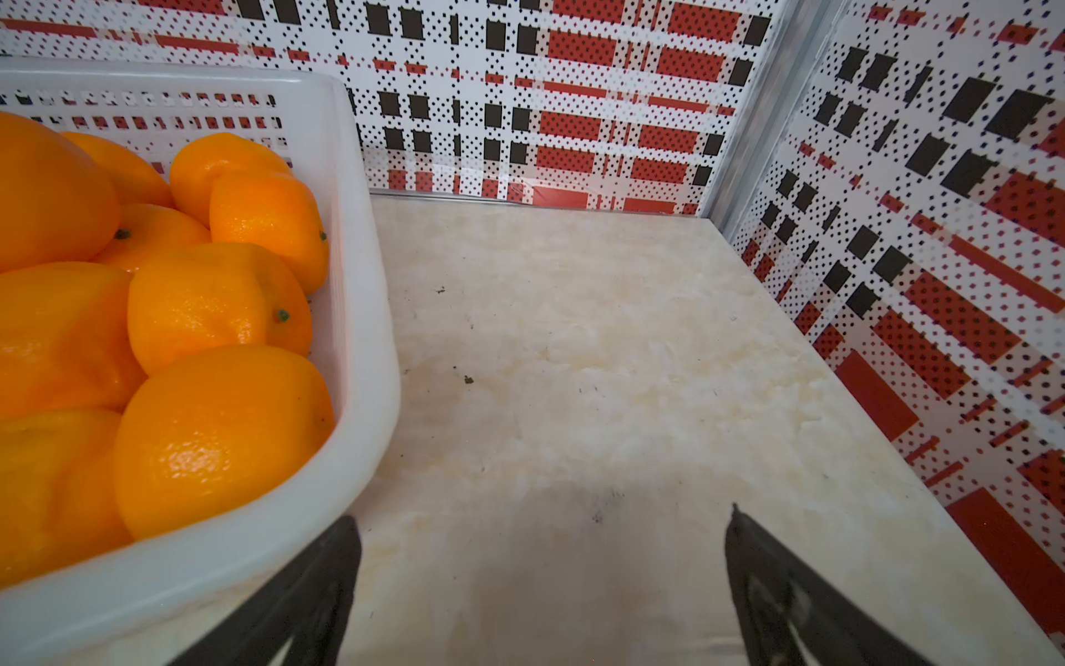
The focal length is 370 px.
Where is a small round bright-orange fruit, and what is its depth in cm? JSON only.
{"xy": [223, 154], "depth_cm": 23.8}
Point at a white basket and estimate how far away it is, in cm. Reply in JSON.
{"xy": [153, 107], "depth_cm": 26.0}
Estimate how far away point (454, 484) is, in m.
0.20
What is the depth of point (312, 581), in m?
0.07
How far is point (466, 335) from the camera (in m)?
0.27
